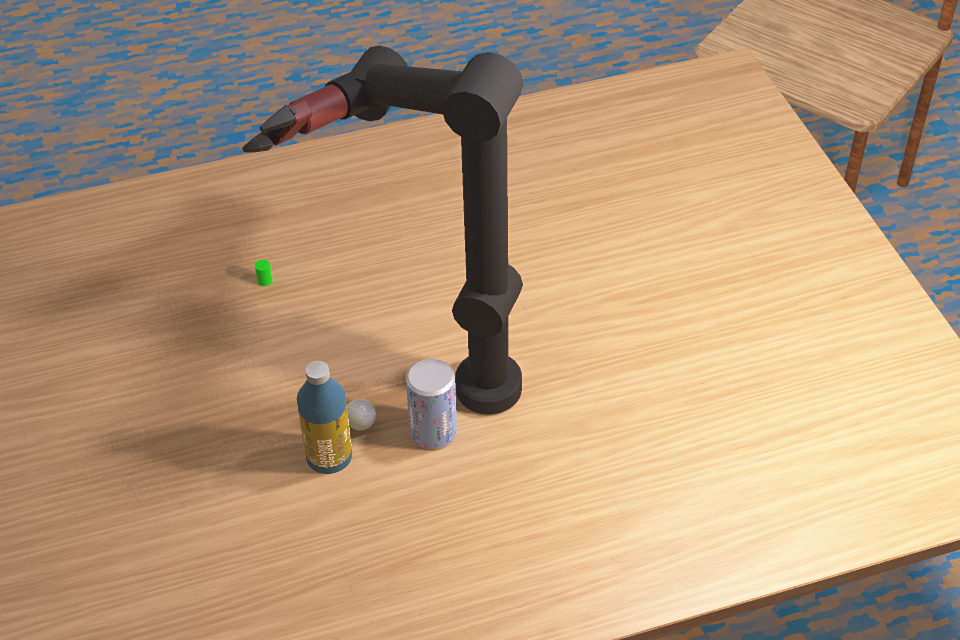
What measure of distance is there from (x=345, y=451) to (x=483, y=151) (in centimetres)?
49.2

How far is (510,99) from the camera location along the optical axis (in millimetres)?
1733

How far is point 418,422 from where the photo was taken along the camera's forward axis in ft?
6.656

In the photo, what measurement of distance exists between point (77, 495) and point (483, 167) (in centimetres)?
72.8

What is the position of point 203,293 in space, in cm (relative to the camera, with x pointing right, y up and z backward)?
(-42.1, 4.0, -227.6)

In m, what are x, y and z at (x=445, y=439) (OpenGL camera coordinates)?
(-0.047, -0.164, -2.056)

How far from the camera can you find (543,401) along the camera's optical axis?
2.124m

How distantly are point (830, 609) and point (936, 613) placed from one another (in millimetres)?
197

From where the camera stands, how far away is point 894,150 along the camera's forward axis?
3698 millimetres

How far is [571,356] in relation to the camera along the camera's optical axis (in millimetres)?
2181

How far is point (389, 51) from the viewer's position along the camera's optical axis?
2.069 m

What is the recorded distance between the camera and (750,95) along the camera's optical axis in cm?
258.2

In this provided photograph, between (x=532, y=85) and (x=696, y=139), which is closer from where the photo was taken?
(x=696, y=139)

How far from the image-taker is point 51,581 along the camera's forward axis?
1.930m

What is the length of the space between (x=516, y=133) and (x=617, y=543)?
2.743ft

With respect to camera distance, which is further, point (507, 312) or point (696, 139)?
point (696, 139)

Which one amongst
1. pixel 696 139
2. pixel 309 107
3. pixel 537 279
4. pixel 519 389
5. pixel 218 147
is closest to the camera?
pixel 309 107

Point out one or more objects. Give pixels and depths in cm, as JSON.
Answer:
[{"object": "can", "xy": [431, 403], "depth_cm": 199.1}, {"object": "cylinder", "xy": [263, 272], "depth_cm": 226.3}]
